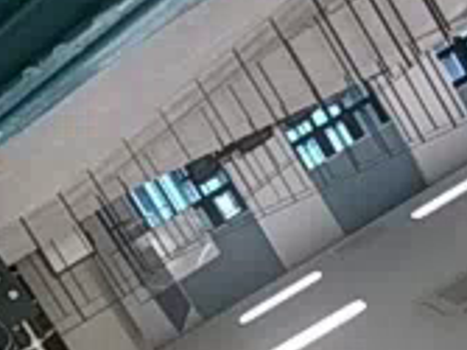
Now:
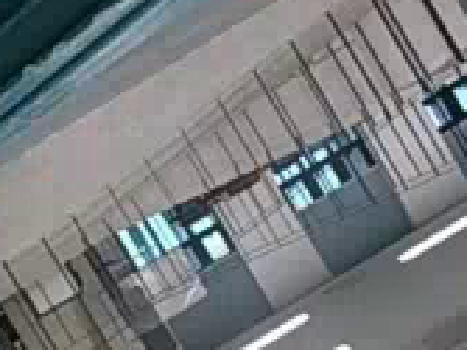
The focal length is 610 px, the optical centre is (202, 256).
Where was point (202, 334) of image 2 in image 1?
[214, 294]
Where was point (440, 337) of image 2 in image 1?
[457, 289]
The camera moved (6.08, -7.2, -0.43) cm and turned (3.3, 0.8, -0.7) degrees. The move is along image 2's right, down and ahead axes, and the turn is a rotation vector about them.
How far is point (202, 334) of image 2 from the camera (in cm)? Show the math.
Same point in image 1: (214, 294)
Lens distortion: small
Corrected for the turn = (214, 294) rotated by (-3.3, -0.8, 0.7) degrees = (205, 330)
Shift in y = 330 - 334 = -4 px, too small to triangulate
Depth ≈ 856.1 cm
